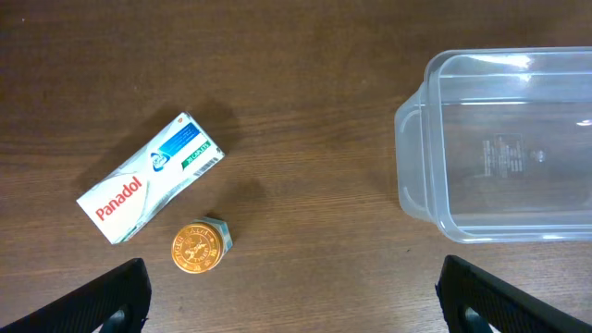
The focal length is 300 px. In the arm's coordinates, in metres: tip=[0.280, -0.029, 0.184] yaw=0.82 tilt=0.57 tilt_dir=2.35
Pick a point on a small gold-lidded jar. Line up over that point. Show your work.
Small gold-lidded jar: at (202, 243)
Going straight down, the gripper lands at: (290, 225)
Error right in the picture ≈ -0.068 m
Error up in the picture ≈ -0.010 m
Picture right, in the arm's axes = (cos(yaw), sin(yaw)) = (cos(0.82), sin(0.82)) = (0.682, 0.731)
Picture up, in the arm's axes = (-sin(yaw), cos(yaw)) = (-0.731, 0.682)
Move = error right × picture right + error up × picture up = -0.068 × (0.682, 0.731) + (-0.010) × (-0.731, 0.682) = (-0.039, -0.057) m
Goal = tip + move = (0.280, -0.029) + (-0.039, -0.057) = (0.241, -0.086) m
Length of the move = √((-0.039)² + (-0.057)²) = 0.069 m
Lined up to begin with (within 0.02 m)? 0.069 ≥ 0.02, so no
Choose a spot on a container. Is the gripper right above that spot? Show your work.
Container: at (494, 119)
Going straight down, the gripper lands at: (290, 225)
Error right in the picture ≈ 0.209 m
Error up in the picture ≈ 0.109 m
Picture right, in the arm's axes = (cos(yaw), sin(yaw)) = (cos(0.82), sin(0.82)) = (0.682, 0.731)
Picture up, in the arm's axes = (-sin(yaw), cos(yaw)) = (-0.731, 0.682)
Move = error right × picture right + error up × picture up = 0.209 × (0.682, 0.731) + 0.109 × (-0.731, 0.682) = (0.063, 0.227) m
Goal = tip + move = (0.280, -0.029) + (0.063, 0.227) = (0.343, 0.198) m
Length of the move = √(0.063² + 0.227²) = 0.236 m
Lined up (within 0.02 m)? 0.236 ≥ 0.02, so no
